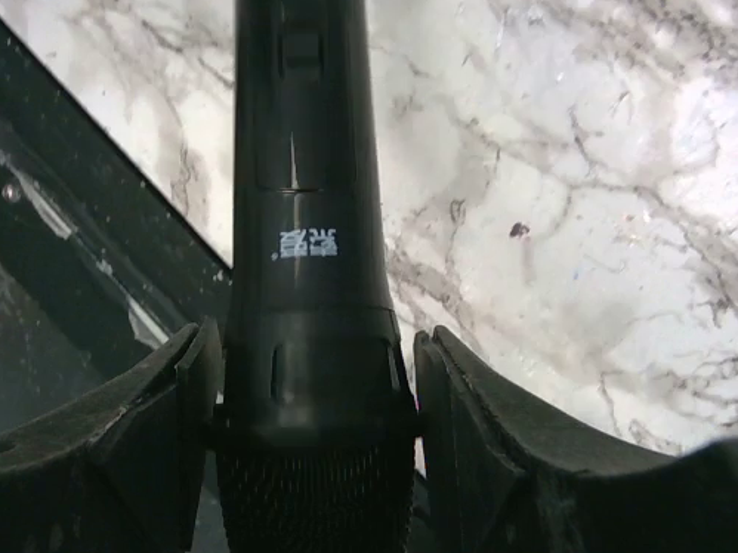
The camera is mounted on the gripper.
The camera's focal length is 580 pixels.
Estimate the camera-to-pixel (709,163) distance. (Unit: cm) 27.7
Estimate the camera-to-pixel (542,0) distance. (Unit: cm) 27.5
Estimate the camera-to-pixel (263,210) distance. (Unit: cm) 12.2
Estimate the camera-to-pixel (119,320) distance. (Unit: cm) 37.6
